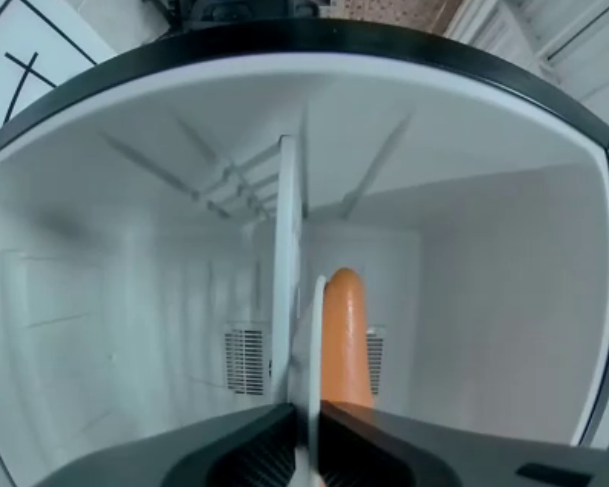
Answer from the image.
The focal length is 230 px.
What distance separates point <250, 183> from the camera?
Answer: Approximately 15.7 cm.
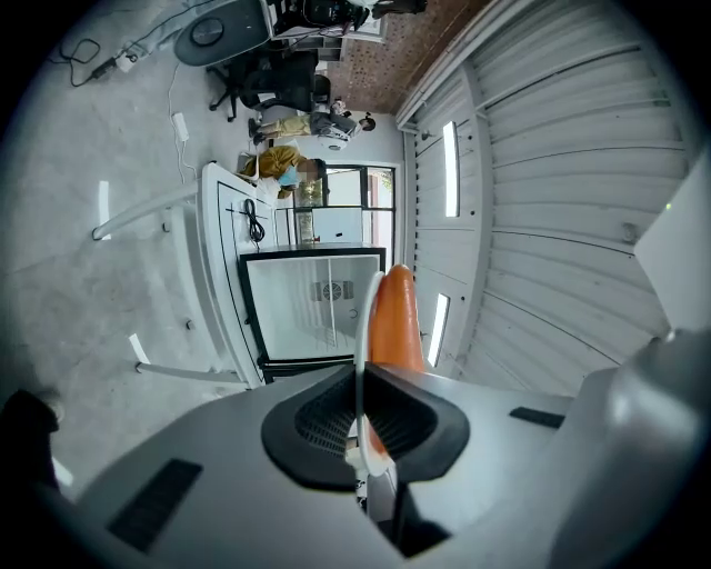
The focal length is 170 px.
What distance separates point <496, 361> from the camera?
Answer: Approximately 158.0 cm.
